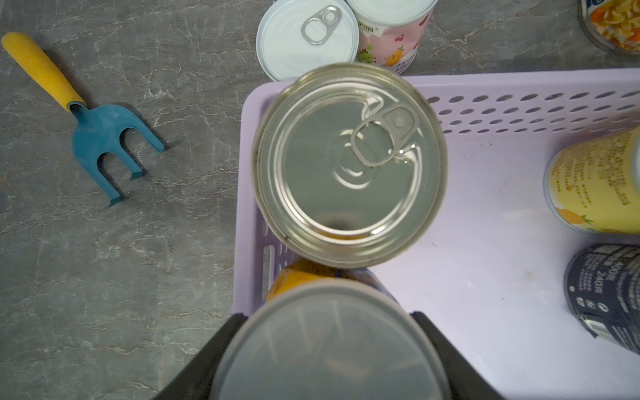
**Please compare the pale-lidded can at (350,165) and the blue garden fork and say which is nearer to the camera.**
pale-lidded can

**Please work out how wide the pale-lidded can at (350,165) is. Use millimeters. Leave out the unit.**
81

